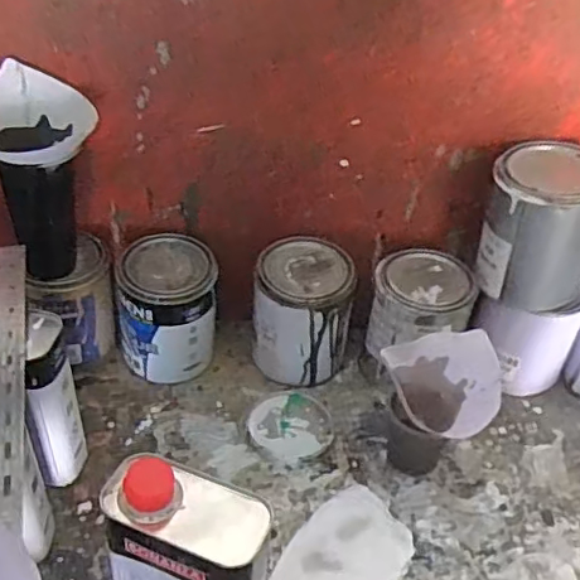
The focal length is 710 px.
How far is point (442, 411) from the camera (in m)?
0.668
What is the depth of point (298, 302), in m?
0.739
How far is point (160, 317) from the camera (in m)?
0.741
